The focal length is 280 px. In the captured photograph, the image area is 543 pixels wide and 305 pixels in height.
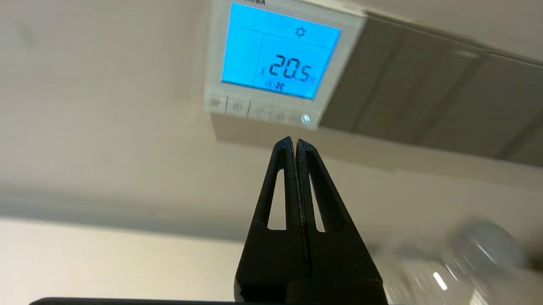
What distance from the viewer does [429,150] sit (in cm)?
24.8

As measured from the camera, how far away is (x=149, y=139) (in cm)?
23.8

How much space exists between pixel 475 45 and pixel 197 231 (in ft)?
1.048

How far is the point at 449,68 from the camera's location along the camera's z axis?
7.01 inches

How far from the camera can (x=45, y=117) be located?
0.723 feet

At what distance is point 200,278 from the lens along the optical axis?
0.278 m

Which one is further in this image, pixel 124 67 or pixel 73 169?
pixel 73 169

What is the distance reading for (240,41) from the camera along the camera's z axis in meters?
0.163

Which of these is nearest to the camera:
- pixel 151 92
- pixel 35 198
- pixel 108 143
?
pixel 151 92

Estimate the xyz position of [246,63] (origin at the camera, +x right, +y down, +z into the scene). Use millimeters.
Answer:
(-16, -59, 173)

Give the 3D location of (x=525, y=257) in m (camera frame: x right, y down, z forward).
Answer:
(0.362, 0.143, 0.389)

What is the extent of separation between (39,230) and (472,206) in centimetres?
46.3

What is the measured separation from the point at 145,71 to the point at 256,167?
0.123 metres

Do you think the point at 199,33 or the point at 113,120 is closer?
the point at 199,33

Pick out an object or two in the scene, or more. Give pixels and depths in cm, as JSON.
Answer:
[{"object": "panel", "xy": [275, 59], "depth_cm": 17.1}, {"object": "buttons", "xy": [254, 108], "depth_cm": 19.5}]

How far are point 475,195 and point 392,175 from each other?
0.104 meters

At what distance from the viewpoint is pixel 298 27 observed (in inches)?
6.19

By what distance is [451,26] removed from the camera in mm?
175
